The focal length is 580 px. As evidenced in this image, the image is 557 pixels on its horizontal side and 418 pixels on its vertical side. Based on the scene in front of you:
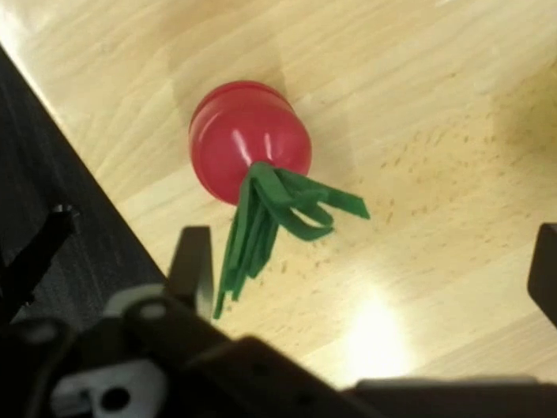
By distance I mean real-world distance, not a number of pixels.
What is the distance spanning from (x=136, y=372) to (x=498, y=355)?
0.877ft

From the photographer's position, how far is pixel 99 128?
273 millimetres

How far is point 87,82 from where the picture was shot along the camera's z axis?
0.268 meters

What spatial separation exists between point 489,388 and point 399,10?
0.214 m

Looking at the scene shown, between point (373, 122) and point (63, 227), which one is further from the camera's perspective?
point (63, 227)

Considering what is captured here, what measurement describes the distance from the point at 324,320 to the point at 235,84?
0.132 m

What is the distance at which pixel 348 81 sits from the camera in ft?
0.902

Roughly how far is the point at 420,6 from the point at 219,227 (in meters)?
0.140

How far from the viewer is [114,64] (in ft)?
0.875

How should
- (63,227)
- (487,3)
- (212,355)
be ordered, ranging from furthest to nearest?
(63,227) → (487,3) → (212,355)

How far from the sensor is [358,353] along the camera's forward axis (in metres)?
0.316

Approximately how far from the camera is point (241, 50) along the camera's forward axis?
0.883ft

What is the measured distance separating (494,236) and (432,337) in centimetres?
6.4

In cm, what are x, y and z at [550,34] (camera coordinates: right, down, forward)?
(12.6, -8.1, 27.3)

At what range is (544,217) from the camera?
29.7 cm

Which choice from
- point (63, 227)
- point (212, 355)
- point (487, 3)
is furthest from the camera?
point (63, 227)

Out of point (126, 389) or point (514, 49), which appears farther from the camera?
point (514, 49)

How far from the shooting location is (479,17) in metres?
0.270

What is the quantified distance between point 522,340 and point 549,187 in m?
0.087

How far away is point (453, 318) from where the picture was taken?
312 millimetres

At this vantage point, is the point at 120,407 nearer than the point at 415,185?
Yes

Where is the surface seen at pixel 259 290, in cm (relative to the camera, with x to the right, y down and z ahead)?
(-1.0, 4.3, 30.4)

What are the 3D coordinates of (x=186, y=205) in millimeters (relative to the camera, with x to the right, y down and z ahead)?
(-45, -2, 286)
